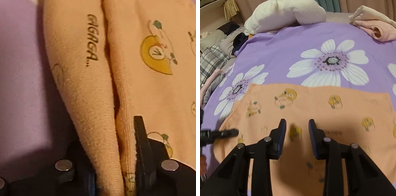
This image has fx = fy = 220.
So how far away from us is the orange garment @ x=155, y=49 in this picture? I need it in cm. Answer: Around 14.8 centimeters.
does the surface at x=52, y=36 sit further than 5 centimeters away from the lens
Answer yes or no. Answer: yes
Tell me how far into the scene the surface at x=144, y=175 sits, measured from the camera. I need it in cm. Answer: About 8.0 centimeters from the camera.
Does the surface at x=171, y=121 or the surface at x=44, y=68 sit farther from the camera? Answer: The surface at x=171, y=121 is the more distant one.
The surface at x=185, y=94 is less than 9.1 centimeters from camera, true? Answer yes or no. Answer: no
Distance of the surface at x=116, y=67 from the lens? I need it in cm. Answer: The depth is 11.0 centimeters.
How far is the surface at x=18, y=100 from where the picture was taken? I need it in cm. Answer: That's 9.9 centimeters.
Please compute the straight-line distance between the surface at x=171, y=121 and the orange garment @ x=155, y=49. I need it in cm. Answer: Just about 5.1 centimeters.
